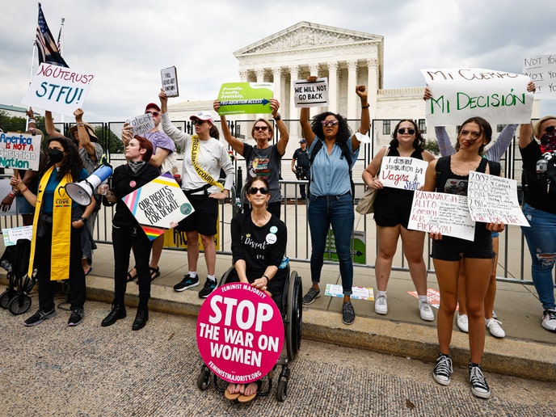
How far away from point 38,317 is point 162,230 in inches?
70.2

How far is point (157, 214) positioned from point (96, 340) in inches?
55.2

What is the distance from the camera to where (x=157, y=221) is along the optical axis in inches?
146

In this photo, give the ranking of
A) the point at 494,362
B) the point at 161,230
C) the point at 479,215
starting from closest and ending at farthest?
the point at 479,215, the point at 494,362, the point at 161,230

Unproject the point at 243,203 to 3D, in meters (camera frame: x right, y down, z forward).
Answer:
(-0.43, -0.07, 4.34)

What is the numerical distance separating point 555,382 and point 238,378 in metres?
2.59

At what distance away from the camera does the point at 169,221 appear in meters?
3.71

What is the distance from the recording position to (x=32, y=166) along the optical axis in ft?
15.0

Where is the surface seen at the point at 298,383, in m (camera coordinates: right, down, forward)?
(0.16, 1.41, 2.86)

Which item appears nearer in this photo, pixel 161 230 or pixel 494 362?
pixel 494 362

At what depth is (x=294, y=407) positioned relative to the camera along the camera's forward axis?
256 centimetres

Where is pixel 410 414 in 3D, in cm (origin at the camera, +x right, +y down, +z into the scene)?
(92, 144, 250)

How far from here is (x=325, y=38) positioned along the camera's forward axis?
50.3m

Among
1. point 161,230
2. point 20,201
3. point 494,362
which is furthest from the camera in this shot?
point 20,201

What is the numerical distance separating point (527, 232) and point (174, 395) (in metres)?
3.60

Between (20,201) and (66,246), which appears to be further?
(20,201)

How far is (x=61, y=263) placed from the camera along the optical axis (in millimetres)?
3961

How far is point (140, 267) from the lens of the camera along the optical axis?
392 centimetres

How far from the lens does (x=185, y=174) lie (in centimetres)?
440

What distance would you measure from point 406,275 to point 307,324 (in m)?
2.26

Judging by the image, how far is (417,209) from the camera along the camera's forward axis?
9.23 feet

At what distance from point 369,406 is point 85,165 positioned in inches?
189

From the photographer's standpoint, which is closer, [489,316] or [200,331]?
[200,331]
